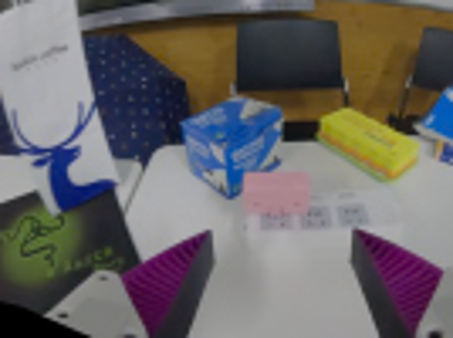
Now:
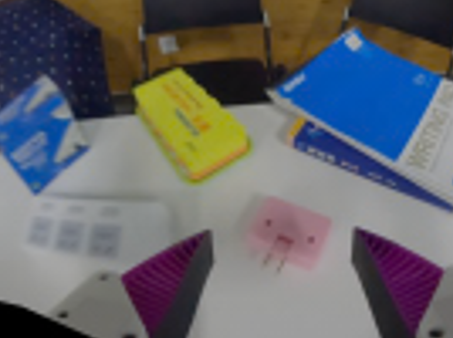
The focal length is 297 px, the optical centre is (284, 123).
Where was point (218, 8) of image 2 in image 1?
[304, 73]
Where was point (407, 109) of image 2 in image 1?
out of view
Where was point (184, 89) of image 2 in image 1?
[361, 119]
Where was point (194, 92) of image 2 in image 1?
[370, 122]
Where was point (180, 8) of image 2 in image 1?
[271, 70]
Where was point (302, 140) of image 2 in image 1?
[446, 153]
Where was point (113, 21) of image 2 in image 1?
[190, 77]
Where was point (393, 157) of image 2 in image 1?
out of view
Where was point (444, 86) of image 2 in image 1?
out of view
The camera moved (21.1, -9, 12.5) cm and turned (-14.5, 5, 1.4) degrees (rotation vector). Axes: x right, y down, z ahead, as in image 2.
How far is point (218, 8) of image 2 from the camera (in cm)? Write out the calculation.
In image 1: (304, 73)
Lens distortion: too large to triangulate
Depth: about 98.5 cm
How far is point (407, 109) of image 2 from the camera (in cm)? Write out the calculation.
In image 1: out of view, so can't triangulate
Depth: about 36.6 cm
